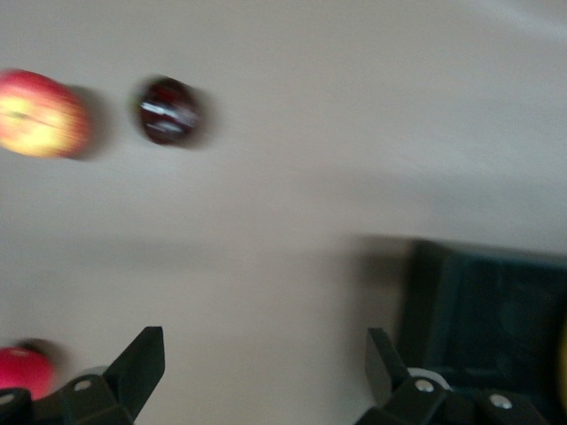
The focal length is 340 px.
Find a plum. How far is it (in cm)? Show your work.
Position in the image: (166, 111)
Opposite edges: (143, 130), (191, 95)
Apparent span = √((191 - 143)² + (130 - 95)²) = 59 px
Real span ≈ 5.3 cm
Distance from the camera = focal length · real span / apparent span = 340 · 5.3 / 59 = 30.5 cm
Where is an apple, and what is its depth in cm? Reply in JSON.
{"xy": [40, 114], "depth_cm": 28.6}
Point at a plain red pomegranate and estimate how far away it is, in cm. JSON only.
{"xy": [23, 372], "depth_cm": 33.8}
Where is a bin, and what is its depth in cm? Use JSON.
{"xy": [491, 310], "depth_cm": 37.9}
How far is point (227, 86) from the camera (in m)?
0.343
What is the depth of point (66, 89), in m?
0.310
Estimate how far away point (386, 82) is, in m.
0.344
